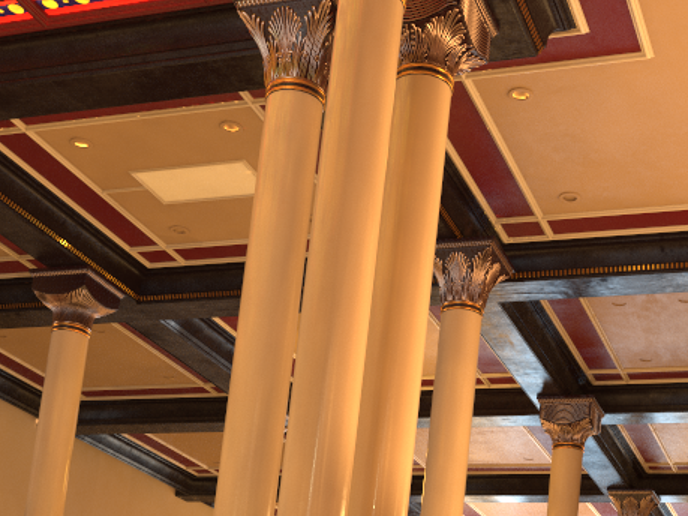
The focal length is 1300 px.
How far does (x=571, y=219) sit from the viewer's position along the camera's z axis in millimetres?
11491

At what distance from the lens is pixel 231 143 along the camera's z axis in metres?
11.0

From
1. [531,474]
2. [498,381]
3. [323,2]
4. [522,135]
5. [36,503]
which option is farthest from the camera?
[531,474]

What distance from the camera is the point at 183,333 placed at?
14.3 m

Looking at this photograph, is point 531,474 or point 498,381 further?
point 531,474

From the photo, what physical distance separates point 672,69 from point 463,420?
10.5 ft

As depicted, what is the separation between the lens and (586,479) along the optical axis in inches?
738

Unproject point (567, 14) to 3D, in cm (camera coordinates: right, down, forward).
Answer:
(140, -149, 888)

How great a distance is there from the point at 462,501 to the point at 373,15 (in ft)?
15.4

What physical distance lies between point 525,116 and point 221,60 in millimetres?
2289

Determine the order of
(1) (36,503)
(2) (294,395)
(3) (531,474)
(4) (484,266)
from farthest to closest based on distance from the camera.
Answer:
(3) (531,474)
(1) (36,503)
(4) (484,266)
(2) (294,395)

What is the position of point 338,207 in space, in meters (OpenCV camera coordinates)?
(-0.04, -0.24, 6.89)

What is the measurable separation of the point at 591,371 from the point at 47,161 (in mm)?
6467

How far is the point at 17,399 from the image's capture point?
17.5 meters

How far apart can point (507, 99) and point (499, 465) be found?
981 cm

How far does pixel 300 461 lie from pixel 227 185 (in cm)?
554

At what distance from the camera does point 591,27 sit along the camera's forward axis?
29.6ft

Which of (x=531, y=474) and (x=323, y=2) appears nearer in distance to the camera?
(x=323, y=2)

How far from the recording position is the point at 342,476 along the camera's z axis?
20.9 ft

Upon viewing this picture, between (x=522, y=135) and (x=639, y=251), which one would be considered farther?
(x=639, y=251)

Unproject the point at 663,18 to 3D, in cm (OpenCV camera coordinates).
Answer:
(200, -147, 884)

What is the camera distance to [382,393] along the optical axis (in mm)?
7296

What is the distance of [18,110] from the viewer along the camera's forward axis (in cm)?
1023
